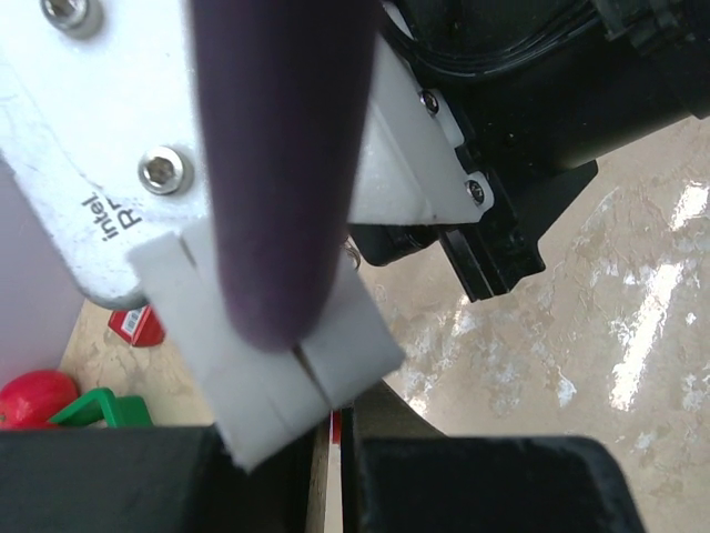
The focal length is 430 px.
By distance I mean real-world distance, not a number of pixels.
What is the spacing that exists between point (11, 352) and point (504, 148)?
61.3 cm

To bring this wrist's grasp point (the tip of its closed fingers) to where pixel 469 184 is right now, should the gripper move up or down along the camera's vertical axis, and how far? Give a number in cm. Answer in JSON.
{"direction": "up", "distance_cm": 4.2}

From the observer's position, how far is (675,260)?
364 millimetres

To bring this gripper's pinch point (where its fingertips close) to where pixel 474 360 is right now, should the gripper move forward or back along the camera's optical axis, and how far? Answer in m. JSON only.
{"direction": "forward", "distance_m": 0.255}

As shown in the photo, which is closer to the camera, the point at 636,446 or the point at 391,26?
the point at 391,26

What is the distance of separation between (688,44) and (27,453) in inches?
4.14

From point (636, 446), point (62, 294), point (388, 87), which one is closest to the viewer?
point (388, 87)

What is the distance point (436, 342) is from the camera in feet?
1.364

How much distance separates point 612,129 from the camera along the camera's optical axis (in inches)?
3.58

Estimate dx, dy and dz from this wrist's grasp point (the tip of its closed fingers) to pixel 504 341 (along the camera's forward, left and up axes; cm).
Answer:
(24.9, -13.9, -4.1)

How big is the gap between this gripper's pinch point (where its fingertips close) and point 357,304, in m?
0.099

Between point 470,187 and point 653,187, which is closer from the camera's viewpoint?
point 470,187

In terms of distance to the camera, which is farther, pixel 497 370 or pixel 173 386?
pixel 173 386

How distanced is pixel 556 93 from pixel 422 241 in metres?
0.042

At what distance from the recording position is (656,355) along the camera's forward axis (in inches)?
14.14

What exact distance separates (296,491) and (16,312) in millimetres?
577

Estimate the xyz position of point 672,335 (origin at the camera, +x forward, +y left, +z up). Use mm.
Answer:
(357, -260, -55)

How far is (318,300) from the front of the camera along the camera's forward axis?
47 mm

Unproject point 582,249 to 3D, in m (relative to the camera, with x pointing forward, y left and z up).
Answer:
(0.387, -0.199, 0.019)

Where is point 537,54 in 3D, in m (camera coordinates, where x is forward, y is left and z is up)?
(0.083, -0.034, 0.042)

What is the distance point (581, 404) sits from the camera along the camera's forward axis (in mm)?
371

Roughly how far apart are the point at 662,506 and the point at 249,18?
45.0 centimetres

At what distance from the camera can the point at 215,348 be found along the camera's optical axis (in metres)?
0.046

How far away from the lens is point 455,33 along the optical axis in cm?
9.2

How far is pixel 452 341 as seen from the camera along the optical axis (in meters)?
0.412

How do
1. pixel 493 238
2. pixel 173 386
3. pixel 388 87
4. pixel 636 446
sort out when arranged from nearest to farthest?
pixel 388 87 < pixel 493 238 < pixel 636 446 < pixel 173 386

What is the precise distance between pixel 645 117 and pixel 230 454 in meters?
0.097
